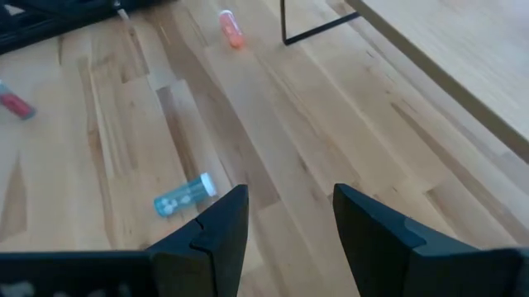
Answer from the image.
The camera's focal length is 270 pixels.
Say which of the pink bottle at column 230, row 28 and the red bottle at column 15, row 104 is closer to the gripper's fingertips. Relative to the fingertips, the closer of the pink bottle at column 230, row 28 and the red bottle at column 15, row 104 is the pink bottle.
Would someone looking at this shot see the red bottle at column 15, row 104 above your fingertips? Yes.
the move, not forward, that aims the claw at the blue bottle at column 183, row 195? To face the blue bottle at column 183, row 195 head-on, the hand should translate 10.4 centimetres left and 9.3 centimetres down.
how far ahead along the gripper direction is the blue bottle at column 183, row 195 The blue bottle at column 183, row 195 lies ahead of the gripper tips, along the gripper axis, by 15.6 centimetres.
